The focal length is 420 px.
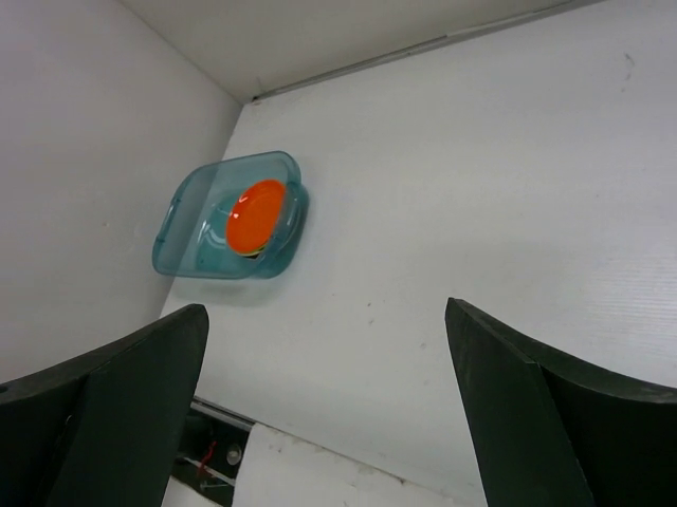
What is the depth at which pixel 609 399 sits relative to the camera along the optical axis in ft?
0.20

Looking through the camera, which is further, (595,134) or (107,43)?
(107,43)

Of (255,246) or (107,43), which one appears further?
(107,43)

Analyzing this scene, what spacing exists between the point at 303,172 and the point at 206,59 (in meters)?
0.43

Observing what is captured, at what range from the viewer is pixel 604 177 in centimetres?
49.6

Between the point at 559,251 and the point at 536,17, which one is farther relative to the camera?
the point at 536,17

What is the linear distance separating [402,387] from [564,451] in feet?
1.60

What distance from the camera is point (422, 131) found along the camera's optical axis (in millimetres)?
690

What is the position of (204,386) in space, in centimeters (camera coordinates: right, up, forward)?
(-24.2, -23.1, 74.2)

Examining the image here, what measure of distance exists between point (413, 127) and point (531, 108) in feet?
0.62

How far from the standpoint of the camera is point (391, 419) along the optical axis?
52.6 centimetres

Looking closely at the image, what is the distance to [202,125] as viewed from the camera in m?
1.05

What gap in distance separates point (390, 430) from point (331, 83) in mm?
701

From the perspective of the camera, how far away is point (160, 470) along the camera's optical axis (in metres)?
0.11

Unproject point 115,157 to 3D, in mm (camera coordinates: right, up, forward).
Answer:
(-475, 209, 877)

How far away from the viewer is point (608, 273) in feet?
1.49

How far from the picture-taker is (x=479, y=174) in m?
0.60
